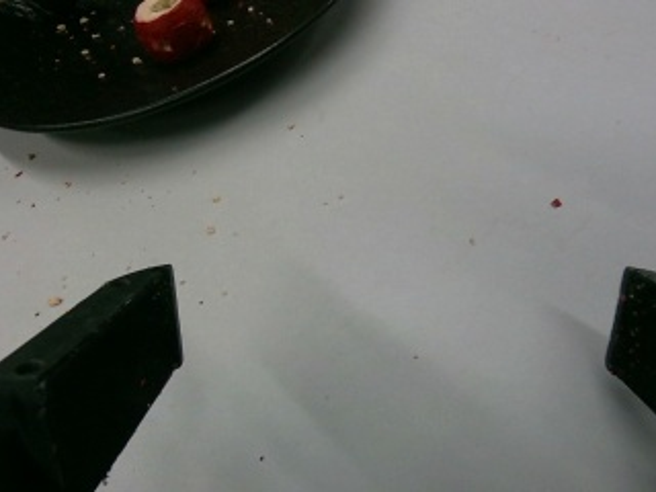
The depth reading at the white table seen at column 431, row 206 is 5 in.
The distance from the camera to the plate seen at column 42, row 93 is 8 in.
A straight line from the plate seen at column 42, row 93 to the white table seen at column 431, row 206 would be 7 in long.
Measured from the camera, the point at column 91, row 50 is 9 in away.
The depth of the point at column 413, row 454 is 4 in.
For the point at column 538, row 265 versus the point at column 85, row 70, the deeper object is the point at column 85, row 70.
